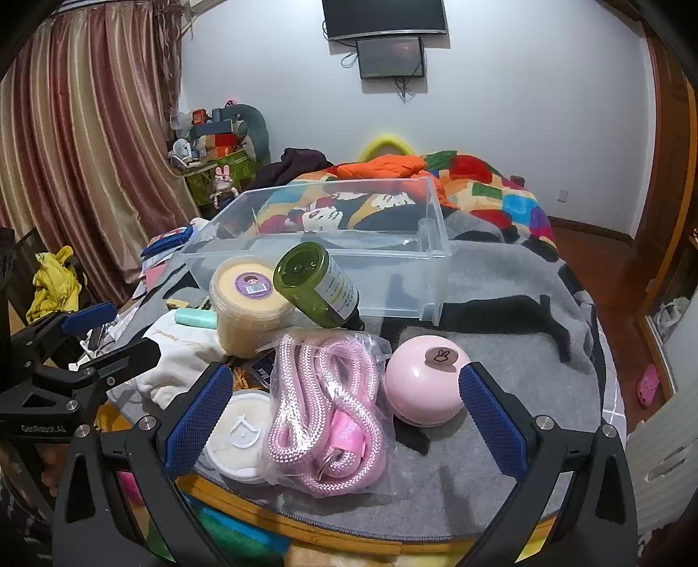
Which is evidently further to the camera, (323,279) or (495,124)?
(495,124)

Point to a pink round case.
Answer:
(425,380)

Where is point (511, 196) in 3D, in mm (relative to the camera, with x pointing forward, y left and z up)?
(665, -508, 283)

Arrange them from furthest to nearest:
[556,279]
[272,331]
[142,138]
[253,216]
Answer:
1. [142,138]
2. [253,216]
3. [556,279]
4. [272,331]

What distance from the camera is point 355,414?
145 mm

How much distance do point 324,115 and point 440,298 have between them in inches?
71.41

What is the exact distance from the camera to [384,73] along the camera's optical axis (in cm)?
122.1

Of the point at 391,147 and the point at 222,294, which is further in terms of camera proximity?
the point at 391,147

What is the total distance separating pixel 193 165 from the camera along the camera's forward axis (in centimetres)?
153.5

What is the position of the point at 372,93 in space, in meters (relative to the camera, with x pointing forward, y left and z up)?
(1.387, -0.186, 1.251)

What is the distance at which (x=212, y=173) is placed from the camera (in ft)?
5.093

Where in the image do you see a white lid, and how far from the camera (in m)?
(238, 432), 0.144 m

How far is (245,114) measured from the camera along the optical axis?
155.3 cm

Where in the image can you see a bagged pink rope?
(323, 406)

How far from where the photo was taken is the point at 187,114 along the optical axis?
154.6 cm

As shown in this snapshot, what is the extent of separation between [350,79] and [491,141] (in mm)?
996

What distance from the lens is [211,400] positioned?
0.275 ft

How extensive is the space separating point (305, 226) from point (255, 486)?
0.319 meters

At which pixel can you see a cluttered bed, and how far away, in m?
(480, 192), 0.688 m

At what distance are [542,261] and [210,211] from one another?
2042 millimetres

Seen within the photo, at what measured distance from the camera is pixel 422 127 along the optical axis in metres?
1.456
